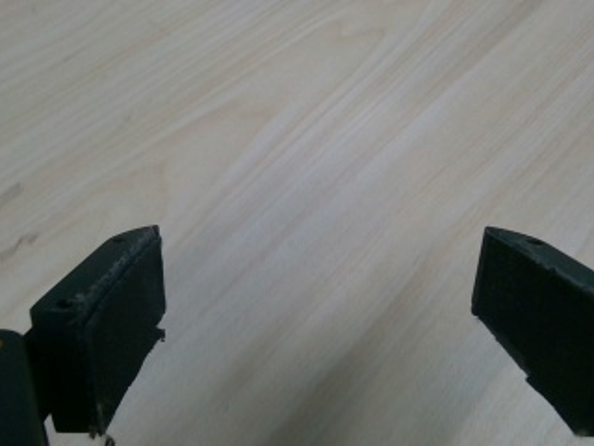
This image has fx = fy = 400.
Q: Depth estimate for the surface at (572, 413), please.
A: 2.8 inches
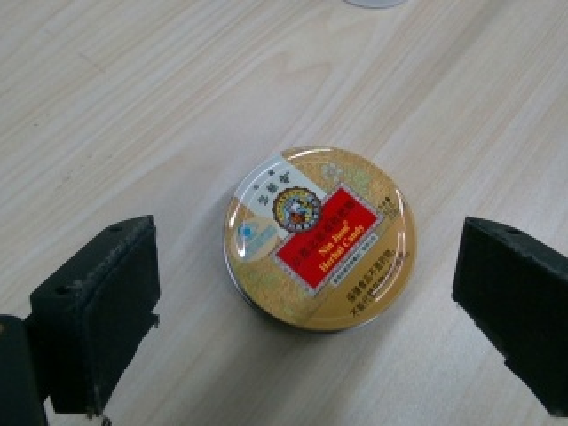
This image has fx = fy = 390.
Q: Depth estimate for the surface at (148, 142), please.
A: 6.9 inches
